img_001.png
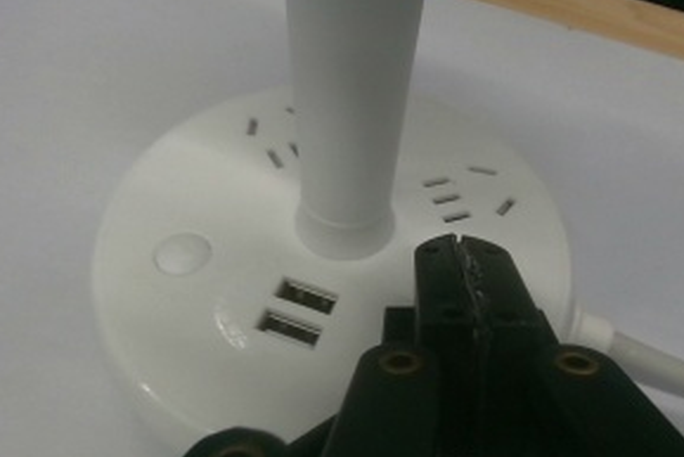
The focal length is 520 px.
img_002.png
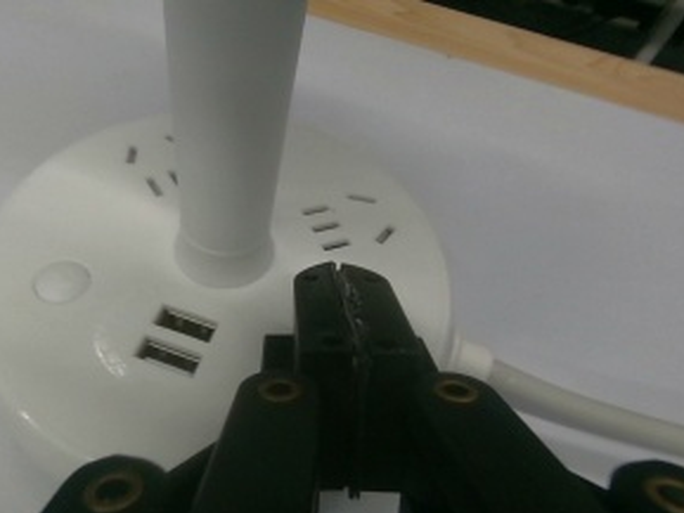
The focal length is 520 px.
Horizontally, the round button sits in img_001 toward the left.
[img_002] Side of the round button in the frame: left.
